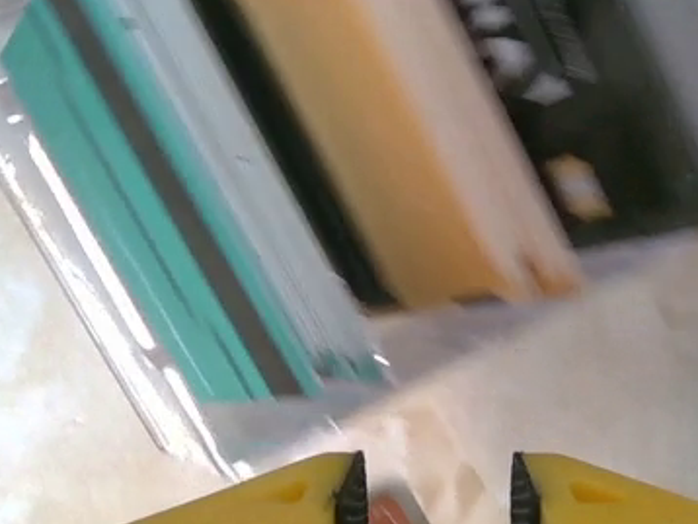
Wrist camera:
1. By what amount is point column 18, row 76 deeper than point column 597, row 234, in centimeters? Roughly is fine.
2
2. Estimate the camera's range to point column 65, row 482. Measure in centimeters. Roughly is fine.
18
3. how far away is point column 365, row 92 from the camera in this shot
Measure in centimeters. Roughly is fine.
12
